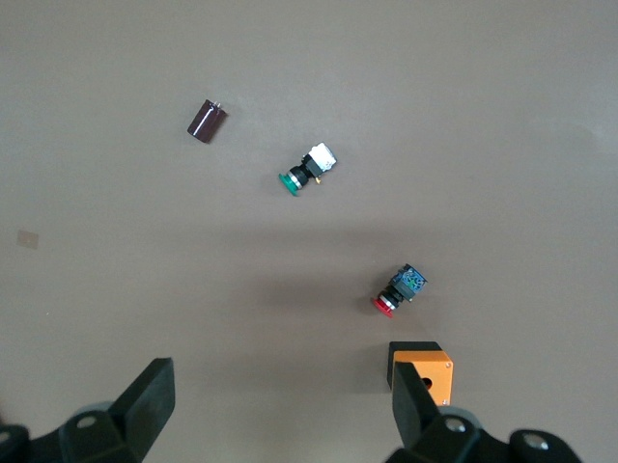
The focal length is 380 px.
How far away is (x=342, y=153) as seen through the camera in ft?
1.735

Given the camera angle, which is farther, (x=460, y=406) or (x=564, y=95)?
(x=460, y=406)

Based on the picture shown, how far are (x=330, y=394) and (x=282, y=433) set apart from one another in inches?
4.10

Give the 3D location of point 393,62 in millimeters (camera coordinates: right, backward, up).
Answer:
(112, -509, 234)

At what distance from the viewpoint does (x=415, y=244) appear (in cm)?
55.3

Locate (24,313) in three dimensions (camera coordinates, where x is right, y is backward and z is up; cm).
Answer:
(-43.7, -56.3, -12.3)

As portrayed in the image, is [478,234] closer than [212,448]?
Yes

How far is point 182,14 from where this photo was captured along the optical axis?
19.49 inches

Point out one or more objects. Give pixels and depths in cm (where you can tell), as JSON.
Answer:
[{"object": "red-capped button", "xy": [398, 291], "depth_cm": 54.4}, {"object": "orange box", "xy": [424, 366]}, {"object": "green-capped button", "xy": [307, 169], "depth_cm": 50.8}, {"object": "dark little cylinder", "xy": [208, 121], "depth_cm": 49.5}]

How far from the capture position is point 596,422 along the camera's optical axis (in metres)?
0.610

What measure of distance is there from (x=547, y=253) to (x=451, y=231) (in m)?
0.153

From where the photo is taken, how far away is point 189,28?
498 mm

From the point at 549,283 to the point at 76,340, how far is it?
0.733m

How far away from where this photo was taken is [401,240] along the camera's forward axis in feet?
1.809

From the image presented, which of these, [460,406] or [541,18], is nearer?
[541,18]

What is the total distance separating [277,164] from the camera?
53.0 cm

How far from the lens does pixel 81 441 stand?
9.9 cm

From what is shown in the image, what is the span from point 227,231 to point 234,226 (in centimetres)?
1.2
